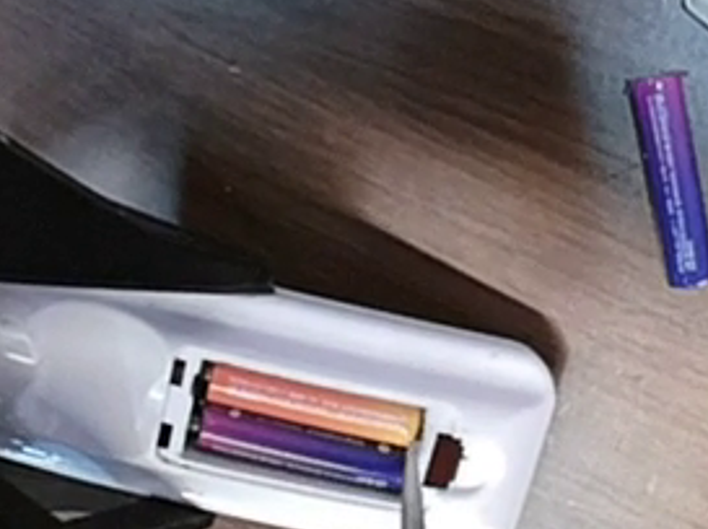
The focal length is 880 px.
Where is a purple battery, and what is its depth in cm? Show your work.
Location: (657, 97)
Endpoints: (655, 75), (688, 288)
Span in pixels = √((688 - 655)² + (288 - 75)²) = 216 px
Real span ≈ 4.3 cm
Distance = focal length × real span / span in pixels = 880 × 4.3 / 216 = 17.5 cm
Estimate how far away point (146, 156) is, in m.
0.207
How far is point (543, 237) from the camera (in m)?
0.185
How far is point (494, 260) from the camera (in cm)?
18.9
